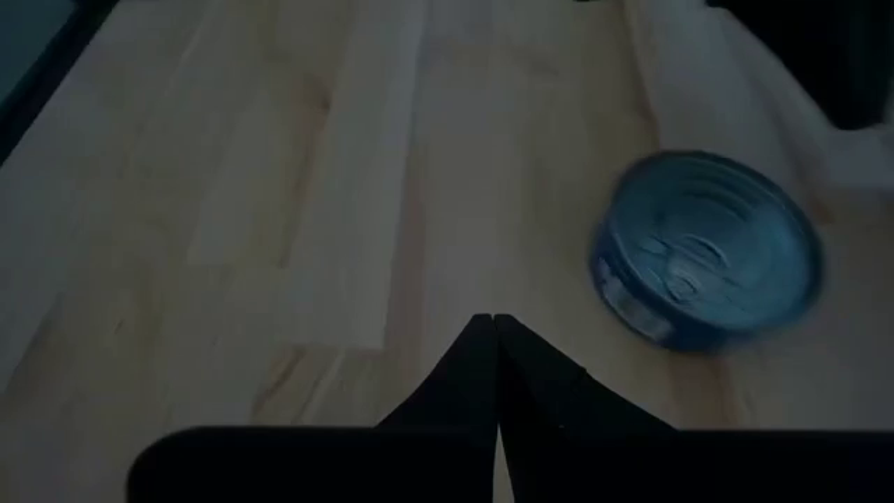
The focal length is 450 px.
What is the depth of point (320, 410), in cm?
17.0
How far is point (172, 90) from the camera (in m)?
0.252
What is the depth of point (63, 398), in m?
0.167
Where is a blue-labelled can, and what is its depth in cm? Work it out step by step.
Position in the image: (706, 257)
Endpoints: (608, 214), (811, 303)
Size in pixels = √((811 - 608)² + (303 - 214)²) = 222 px
Actual size ≈ 8.3 cm
Distance = focal length × actual size / size in pixels = 450 × 8.3 / 222 = 16.8 cm
